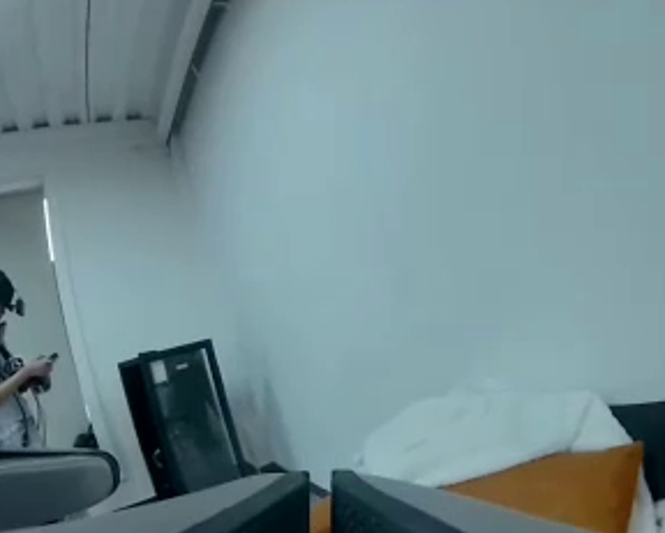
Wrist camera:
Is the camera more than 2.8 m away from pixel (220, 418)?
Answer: no
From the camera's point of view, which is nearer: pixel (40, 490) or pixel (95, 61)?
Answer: pixel (40, 490)
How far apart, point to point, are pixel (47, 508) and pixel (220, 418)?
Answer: 1.68 m
